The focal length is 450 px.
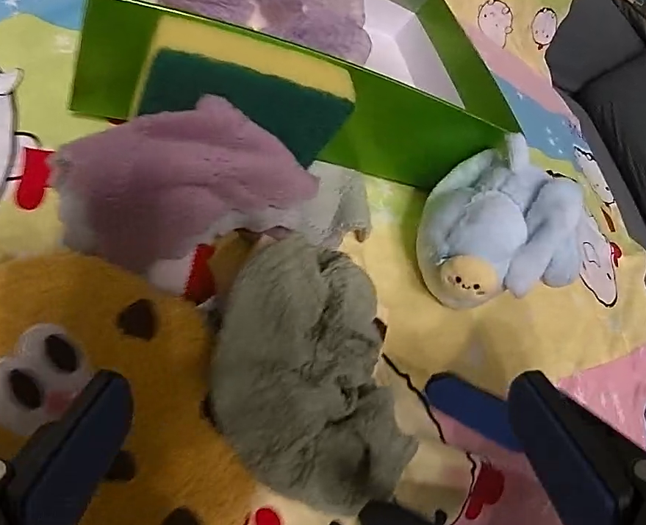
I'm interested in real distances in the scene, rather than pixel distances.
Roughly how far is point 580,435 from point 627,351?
405 millimetres

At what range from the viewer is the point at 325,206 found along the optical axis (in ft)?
0.818

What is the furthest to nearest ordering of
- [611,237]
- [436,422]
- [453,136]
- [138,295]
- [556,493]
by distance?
[611,237]
[453,136]
[436,422]
[138,295]
[556,493]

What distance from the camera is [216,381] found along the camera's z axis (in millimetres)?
140

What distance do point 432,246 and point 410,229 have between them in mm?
47

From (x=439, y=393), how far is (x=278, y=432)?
0.248 feet

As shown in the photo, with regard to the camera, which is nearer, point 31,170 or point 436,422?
point 31,170

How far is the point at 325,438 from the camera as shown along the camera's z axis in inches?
5.73

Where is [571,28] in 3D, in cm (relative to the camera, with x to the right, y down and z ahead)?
(50.0, -46.6, 71.8)

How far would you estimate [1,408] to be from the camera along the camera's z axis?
9.7 cm

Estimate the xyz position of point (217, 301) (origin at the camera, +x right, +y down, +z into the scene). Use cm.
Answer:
(-4.0, 1.5, 16.6)

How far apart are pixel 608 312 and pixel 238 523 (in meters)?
0.407

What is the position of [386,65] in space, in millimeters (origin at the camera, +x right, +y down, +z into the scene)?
(58, -177, 376)

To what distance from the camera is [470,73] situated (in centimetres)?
31.8

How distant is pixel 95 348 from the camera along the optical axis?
12.6 centimetres

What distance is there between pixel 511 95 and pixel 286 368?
1.627ft

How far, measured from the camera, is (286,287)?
0.510 ft

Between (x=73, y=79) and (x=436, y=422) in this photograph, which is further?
(x=436, y=422)

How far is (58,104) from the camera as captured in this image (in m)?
0.200

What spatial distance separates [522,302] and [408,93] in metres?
0.183

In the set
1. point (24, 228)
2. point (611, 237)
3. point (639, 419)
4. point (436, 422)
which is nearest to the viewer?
point (24, 228)

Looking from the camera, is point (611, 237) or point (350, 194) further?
point (611, 237)

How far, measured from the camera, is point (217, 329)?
15.5 centimetres
